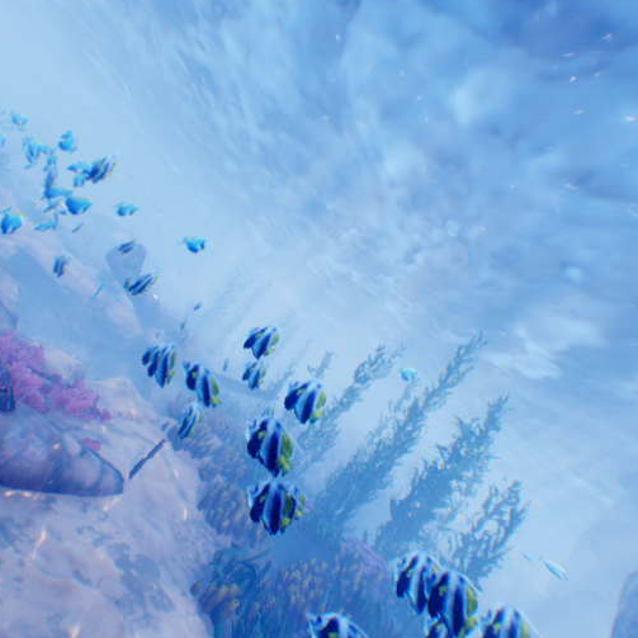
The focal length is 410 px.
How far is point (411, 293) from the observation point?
25972mm

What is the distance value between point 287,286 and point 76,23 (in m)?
34.9

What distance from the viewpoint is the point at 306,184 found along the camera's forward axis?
23.8m

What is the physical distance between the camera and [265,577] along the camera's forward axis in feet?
29.7

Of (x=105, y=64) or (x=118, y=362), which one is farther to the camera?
(x=105, y=64)

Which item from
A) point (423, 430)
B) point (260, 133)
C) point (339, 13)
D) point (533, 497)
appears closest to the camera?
point (339, 13)

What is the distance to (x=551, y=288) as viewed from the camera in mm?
15921

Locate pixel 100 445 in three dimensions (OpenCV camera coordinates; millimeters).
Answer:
(-4354, 2510, 7797)

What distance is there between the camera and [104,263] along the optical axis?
25276mm

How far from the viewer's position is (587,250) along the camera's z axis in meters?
13.1

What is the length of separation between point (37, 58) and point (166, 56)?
163 feet

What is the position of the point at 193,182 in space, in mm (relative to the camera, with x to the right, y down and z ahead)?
(-14619, -15876, 45304)

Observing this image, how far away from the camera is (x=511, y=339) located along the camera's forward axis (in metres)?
21.5

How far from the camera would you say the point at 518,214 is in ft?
45.7

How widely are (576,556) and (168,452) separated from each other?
3241 cm

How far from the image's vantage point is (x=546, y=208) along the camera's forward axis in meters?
12.9

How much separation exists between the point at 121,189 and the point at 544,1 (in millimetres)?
59826

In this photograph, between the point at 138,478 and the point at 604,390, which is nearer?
the point at 138,478

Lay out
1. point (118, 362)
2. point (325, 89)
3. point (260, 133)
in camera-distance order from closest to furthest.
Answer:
1. point (325, 89)
2. point (118, 362)
3. point (260, 133)

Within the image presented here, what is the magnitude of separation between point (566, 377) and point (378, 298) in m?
13.7

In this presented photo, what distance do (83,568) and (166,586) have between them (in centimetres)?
169

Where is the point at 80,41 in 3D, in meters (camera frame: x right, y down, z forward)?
(-20.63, -24.02, 32.66)

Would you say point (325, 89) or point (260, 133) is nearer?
point (325, 89)
